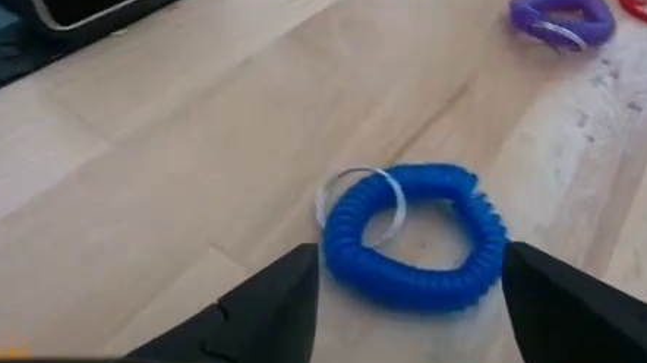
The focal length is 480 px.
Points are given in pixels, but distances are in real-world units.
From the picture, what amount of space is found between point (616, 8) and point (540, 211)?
15.0 cm

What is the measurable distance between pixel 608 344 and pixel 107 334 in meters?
0.104

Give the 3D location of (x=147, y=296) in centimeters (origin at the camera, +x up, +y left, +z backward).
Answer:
(-2.8, 4.3, -12.0)

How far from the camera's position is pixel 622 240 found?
14.0 centimetres

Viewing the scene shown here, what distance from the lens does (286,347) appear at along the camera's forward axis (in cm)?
7.9

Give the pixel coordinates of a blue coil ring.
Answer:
(414, 240)

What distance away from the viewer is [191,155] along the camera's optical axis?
0.148m

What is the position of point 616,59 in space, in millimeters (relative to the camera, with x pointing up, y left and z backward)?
(54, -130, -200)

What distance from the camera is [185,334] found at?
2.62 inches

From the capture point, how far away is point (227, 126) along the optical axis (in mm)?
156

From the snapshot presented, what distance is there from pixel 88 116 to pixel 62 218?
3.8 centimetres

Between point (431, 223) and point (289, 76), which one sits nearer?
point (431, 223)

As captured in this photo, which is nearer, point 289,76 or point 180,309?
point 180,309

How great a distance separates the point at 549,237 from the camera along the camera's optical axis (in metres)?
0.138

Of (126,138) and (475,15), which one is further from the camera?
(475,15)

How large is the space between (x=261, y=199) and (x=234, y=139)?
25 millimetres

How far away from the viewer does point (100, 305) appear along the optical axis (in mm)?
118

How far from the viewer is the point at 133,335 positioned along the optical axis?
0.114 m
